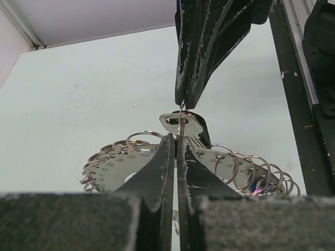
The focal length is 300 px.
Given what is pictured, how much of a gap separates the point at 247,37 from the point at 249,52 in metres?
0.052

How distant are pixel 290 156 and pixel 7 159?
0.552 metres

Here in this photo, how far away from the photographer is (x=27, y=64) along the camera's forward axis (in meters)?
0.813

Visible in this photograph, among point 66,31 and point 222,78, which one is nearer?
point 222,78

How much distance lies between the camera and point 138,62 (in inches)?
27.11

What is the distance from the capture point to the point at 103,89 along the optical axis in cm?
66.9

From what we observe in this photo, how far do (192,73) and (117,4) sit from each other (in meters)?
0.695

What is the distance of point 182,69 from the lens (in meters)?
0.159

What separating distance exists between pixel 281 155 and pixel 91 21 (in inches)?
24.88

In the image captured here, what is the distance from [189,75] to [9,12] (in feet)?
2.690

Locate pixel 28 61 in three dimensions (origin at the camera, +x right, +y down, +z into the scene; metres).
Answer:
(-0.387, -0.179, 0.822)

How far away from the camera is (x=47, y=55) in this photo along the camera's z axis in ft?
2.663

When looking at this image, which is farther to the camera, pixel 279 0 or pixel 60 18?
pixel 60 18

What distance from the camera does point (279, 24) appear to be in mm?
637

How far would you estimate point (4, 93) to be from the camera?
0.764 meters

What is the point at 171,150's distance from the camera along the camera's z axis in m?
0.123

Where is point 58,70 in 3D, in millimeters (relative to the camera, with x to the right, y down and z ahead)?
(-279, -141, 757)

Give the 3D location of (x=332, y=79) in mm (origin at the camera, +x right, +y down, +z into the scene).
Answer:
(285, -79, 491)

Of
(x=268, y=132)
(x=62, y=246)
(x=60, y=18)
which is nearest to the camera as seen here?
(x=62, y=246)

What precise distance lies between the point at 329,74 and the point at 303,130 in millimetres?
107

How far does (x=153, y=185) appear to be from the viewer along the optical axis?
8.7 centimetres

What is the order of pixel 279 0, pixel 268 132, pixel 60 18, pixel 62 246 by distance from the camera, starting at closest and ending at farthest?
pixel 62 246 < pixel 268 132 < pixel 279 0 < pixel 60 18

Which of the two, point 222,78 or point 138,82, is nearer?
point 222,78
